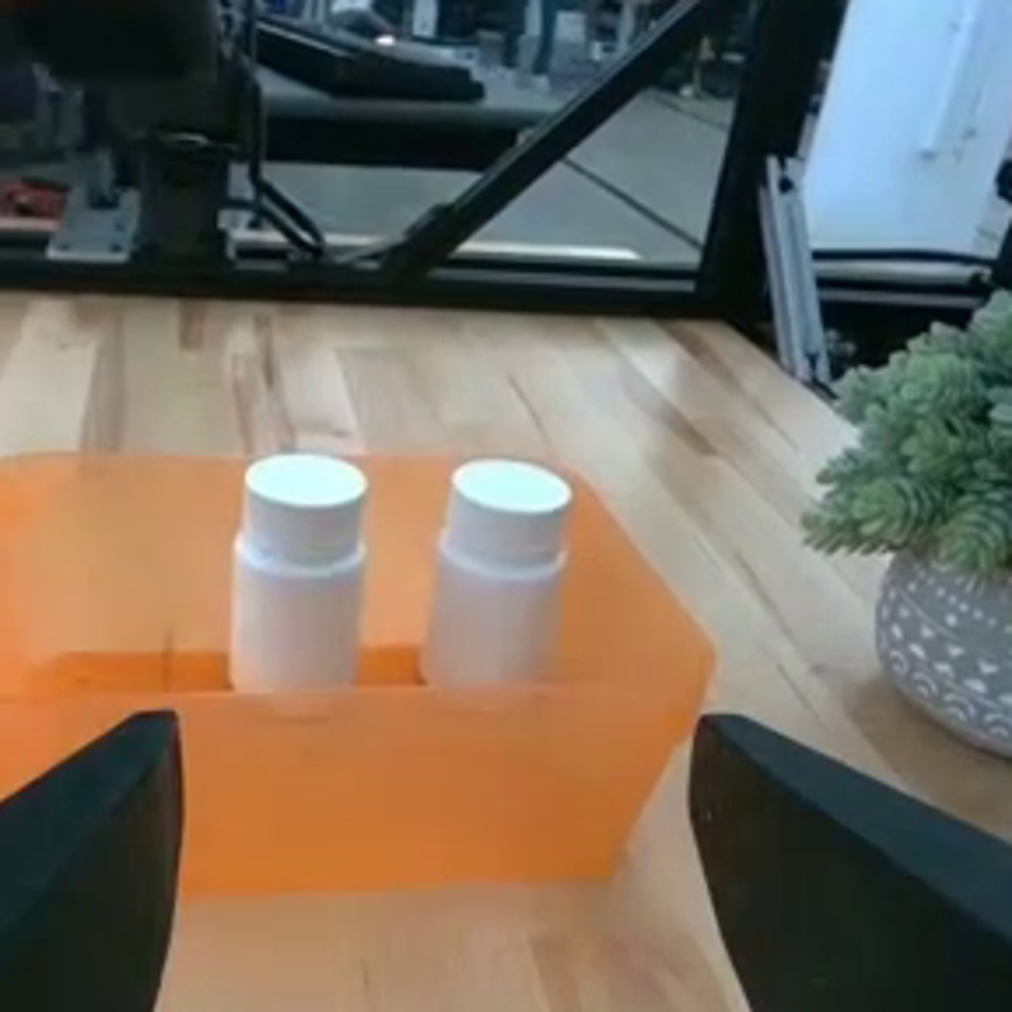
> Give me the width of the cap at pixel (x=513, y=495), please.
3.3 centimeters
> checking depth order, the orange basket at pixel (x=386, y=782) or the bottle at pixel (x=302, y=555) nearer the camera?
the orange basket
